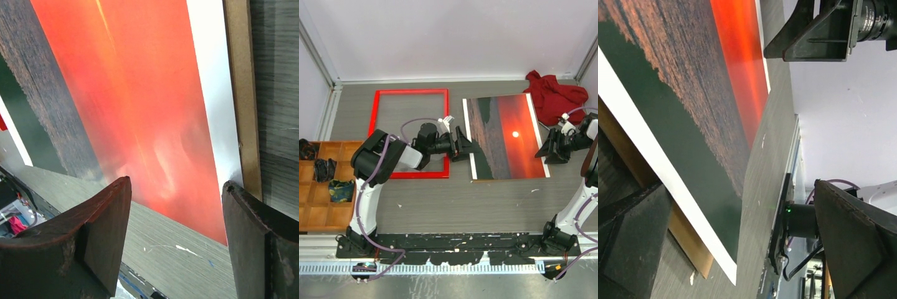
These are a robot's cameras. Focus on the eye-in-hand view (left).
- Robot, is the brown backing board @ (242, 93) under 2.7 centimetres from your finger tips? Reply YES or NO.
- NO.
